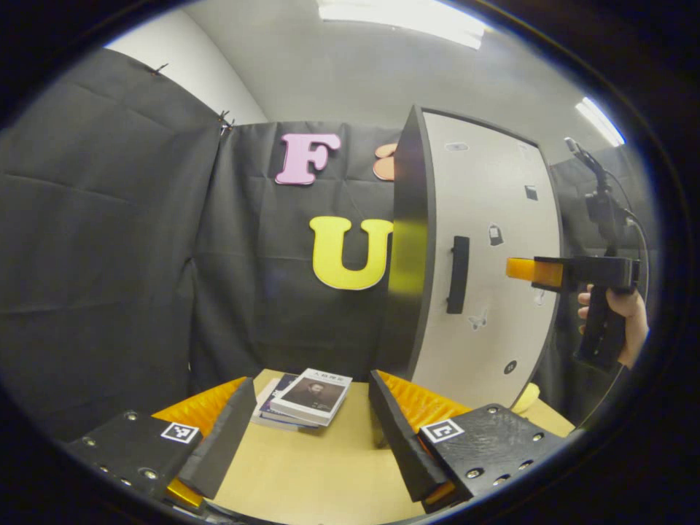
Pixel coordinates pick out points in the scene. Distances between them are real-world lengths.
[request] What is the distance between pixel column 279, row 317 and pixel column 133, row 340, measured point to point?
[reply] 62.3 centimeters
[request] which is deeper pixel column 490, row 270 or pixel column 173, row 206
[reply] pixel column 173, row 206
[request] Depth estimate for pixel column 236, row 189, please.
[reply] 94.9 centimeters
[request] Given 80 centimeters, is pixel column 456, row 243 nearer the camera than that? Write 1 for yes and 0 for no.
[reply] 1
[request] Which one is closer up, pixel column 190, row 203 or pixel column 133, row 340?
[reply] pixel column 133, row 340
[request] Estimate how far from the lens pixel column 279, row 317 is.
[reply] 93.2 centimeters
